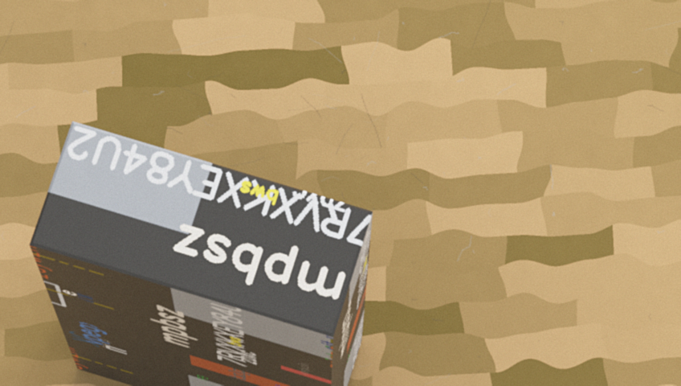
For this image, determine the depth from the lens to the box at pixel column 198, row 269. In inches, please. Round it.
31
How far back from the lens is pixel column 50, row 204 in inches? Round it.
31
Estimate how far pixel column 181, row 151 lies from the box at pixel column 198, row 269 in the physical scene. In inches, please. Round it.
7
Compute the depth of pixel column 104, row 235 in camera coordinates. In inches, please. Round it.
31
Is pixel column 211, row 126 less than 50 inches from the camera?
Yes
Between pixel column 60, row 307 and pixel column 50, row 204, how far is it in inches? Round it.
3
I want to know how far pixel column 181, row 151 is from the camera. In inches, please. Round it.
38
